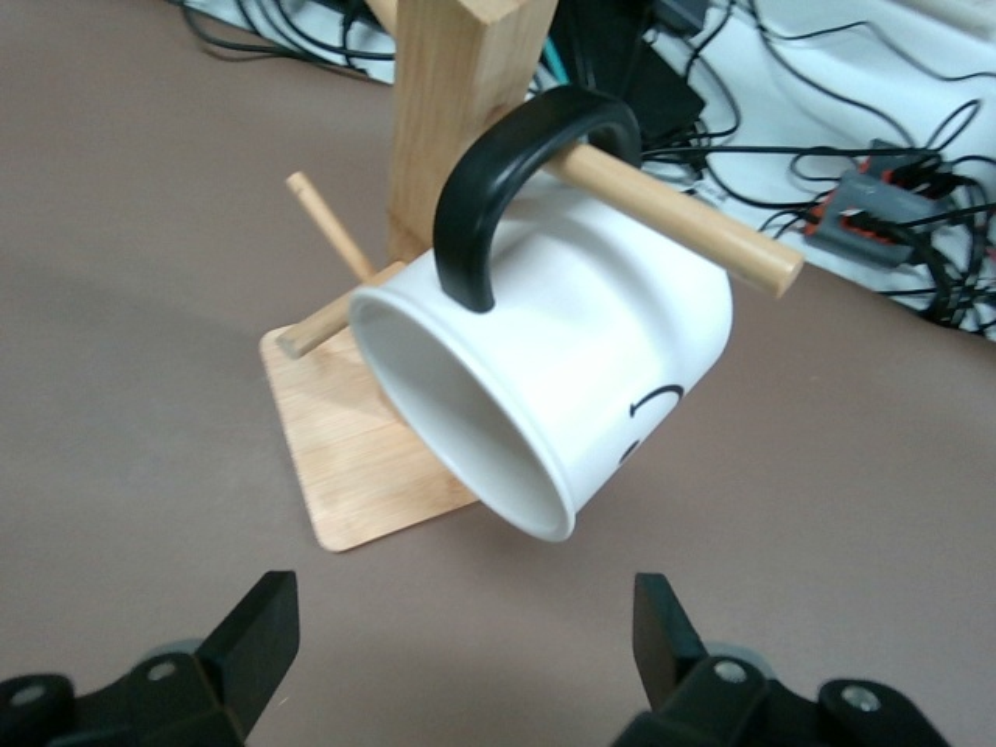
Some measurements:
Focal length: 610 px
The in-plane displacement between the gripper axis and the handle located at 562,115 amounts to 2.3 cm right and 12.2 cm up.
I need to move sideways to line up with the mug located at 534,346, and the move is 1.8 cm right.
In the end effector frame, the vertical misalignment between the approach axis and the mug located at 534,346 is 7.2 cm up.
